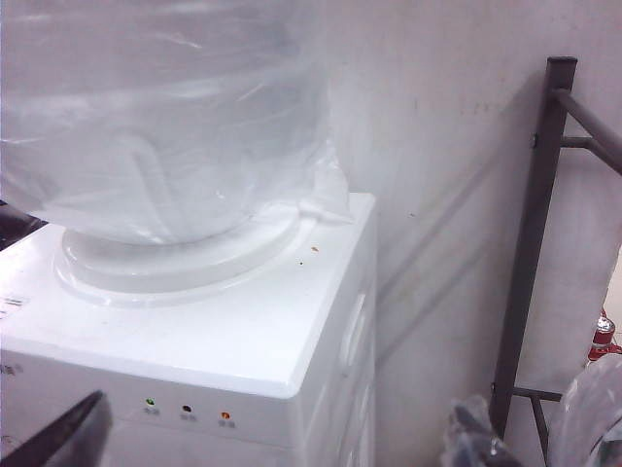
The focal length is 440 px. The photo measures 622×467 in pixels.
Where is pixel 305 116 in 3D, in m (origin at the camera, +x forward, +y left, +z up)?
(0.294, 0.007, 0.077)

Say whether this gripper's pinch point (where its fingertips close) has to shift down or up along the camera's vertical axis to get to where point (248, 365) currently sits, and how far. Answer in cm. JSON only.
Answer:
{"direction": "down", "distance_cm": 3.8}

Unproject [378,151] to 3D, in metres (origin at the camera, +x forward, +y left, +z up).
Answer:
(0.465, -0.065, 0.085)

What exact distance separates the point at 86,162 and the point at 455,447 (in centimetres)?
23.6

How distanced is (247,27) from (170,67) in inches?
1.81

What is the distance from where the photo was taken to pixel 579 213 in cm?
44.5

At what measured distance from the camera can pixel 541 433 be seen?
19.33 inches

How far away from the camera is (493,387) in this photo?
54.4 cm

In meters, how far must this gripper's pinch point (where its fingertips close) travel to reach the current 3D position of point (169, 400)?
0.185

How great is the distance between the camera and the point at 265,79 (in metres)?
0.257

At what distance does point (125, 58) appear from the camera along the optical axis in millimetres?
221

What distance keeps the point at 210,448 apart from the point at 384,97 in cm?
33.9

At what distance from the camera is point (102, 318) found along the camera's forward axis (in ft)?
0.965

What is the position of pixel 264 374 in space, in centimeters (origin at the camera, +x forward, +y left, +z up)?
(24.6, 2.9, -7.9)

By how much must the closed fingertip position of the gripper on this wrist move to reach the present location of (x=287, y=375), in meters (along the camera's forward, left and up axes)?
(0.149, 0.007, -0.042)

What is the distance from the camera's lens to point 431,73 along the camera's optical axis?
0.417 meters

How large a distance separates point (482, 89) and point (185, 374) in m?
0.352

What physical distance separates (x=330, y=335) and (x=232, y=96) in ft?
0.546

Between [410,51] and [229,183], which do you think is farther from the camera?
[410,51]

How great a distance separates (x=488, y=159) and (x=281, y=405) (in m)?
0.327

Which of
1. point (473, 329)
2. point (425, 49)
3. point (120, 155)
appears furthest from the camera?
point (473, 329)

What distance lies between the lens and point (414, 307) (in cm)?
54.8

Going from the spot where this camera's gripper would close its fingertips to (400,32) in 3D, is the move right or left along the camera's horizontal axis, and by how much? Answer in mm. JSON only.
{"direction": "right", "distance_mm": 86}

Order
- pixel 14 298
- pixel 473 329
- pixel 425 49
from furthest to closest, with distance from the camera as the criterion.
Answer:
pixel 473 329 → pixel 425 49 → pixel 14 298

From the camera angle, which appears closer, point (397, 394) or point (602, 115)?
point (602, 115)

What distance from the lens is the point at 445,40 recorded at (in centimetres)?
40.1

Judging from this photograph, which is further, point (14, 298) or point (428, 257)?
point (428, 257)
